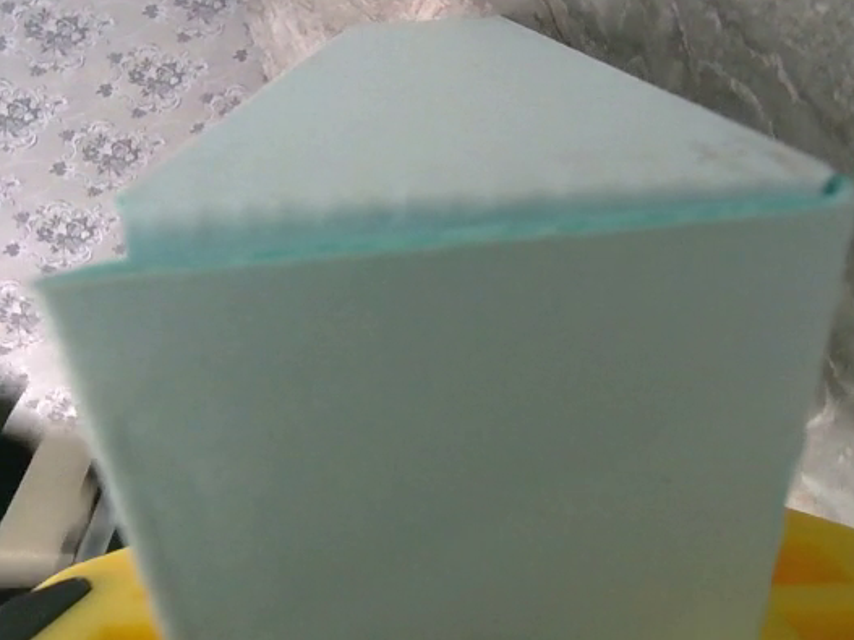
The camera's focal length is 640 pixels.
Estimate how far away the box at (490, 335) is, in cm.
4.8
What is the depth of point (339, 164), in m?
0.06
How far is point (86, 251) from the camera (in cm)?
61.0
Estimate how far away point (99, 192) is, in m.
0.61
